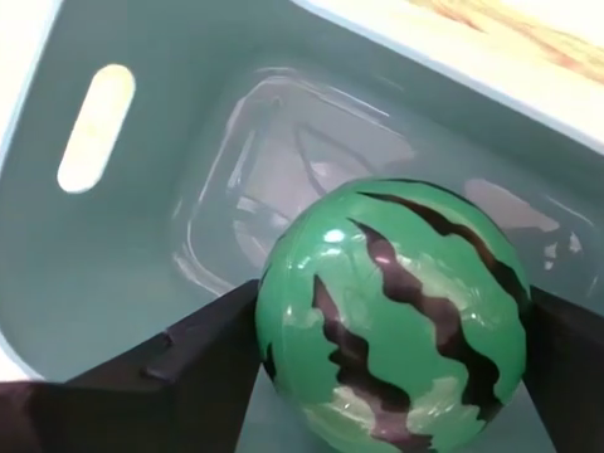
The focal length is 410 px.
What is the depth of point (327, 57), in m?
0.129
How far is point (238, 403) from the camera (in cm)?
8.6
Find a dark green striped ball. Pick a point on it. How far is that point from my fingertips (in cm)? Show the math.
Where the fingertips would meet: pixel (389, 301), depth: about 11.0 cm
Dark green striped ball: pixel (394, 313), depth: about 7.5 cm
Ahead = object depth - fingertip depth = 7.5 - 11.0 = -3.5 cm
Right of the fingertips: about -0.2 cm
Down from the fingertips: about -0.4 cm
Distance = sqrt(ahead^2 + right^2 + down^2) = sqrt((-3.5)^2 + (-0.2)^2 + (-0.4)^2) = 3.5 cm
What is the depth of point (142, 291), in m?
0.145
